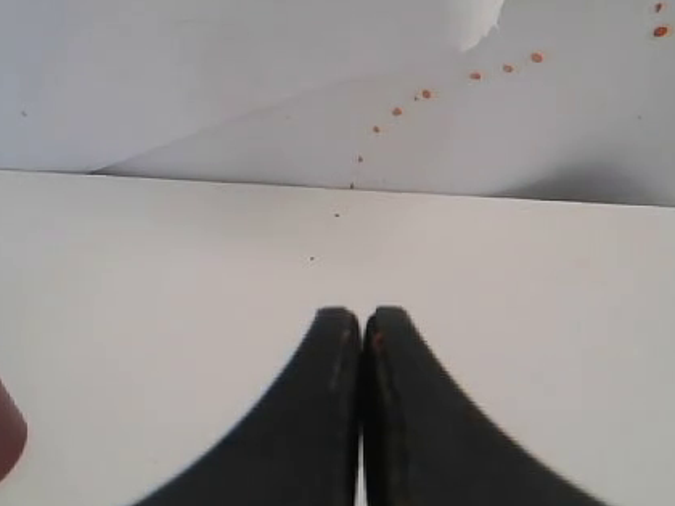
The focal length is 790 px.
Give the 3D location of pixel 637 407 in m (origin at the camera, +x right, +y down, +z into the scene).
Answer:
(0.175, 0.089, 0.472)

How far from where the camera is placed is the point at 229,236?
2.118ft

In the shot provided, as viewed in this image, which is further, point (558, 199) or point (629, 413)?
point (558, 199)

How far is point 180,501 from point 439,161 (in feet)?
1.89

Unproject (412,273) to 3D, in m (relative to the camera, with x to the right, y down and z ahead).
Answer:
(0.055, 0.015, 0.583)

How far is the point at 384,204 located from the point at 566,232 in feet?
0.48

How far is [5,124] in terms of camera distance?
72.1cm

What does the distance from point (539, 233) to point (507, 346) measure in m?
0.12

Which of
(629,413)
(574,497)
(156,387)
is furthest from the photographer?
(156,387)

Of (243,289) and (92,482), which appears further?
(243,289)

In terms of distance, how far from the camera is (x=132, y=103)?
2.185 feet

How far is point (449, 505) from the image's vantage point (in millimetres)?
67

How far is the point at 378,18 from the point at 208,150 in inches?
8.68

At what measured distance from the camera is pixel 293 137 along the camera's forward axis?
0.65 metres

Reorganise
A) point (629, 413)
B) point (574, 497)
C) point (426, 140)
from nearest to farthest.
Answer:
point (574, 497), point (629, 413), point (426, 140)

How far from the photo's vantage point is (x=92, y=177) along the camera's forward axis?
74.0 cm

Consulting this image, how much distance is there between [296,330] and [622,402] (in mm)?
215

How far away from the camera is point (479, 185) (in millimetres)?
638

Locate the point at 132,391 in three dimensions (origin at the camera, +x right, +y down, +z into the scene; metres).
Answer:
(-0.135, 0.090, 0.536)

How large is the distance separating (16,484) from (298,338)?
191 mm

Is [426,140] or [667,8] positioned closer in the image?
[667,8]

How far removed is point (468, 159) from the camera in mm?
621

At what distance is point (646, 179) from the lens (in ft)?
1.96
